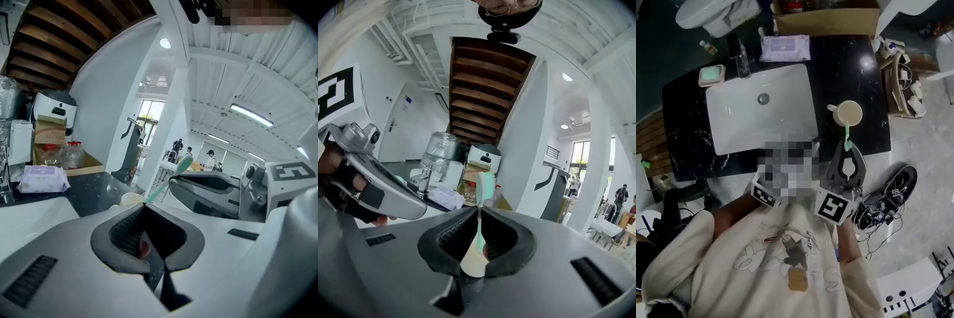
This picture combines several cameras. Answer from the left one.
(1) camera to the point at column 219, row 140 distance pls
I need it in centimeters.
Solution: Estimated at 463.2 cm.
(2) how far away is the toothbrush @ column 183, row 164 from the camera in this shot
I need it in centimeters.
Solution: The toothbrush @ column 183, row 164 sits about 14.3 cm away.
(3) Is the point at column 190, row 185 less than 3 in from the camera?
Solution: no
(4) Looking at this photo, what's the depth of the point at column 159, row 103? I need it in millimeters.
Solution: That's 5432 mm.
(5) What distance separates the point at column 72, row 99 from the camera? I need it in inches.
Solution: The camera is 29.0 in from the point at column 72, row 99.
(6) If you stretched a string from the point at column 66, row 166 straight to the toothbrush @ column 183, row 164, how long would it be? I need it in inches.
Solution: Roughly 43.7 in.
